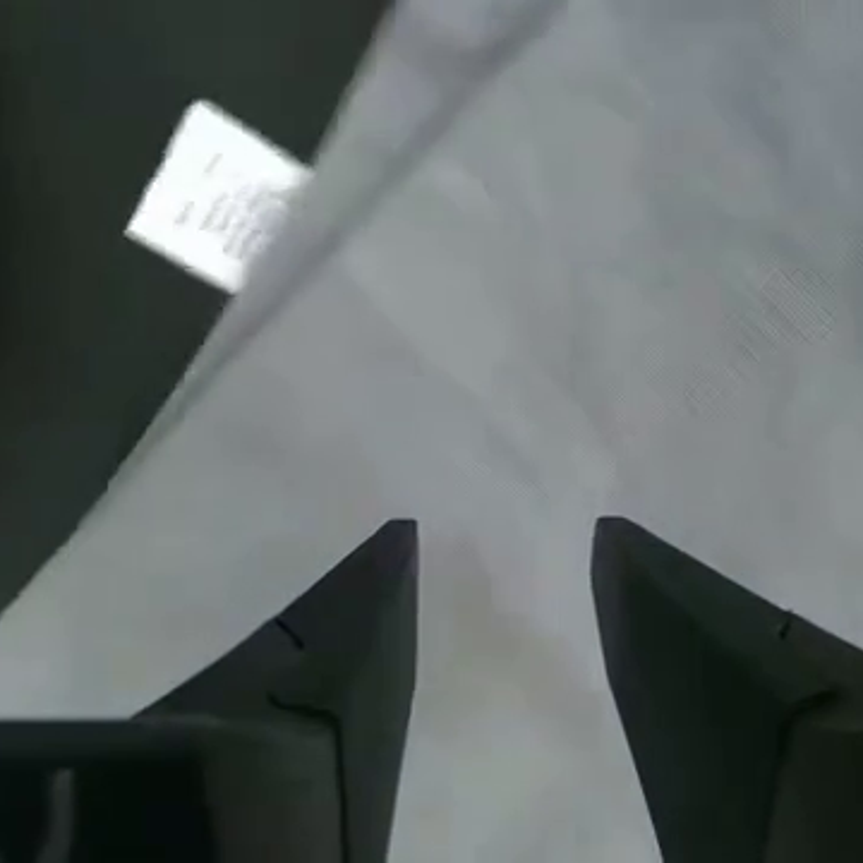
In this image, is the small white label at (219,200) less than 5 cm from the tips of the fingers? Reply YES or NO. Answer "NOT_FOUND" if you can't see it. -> NO
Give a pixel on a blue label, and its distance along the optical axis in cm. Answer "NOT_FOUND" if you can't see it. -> NOT_FOUND
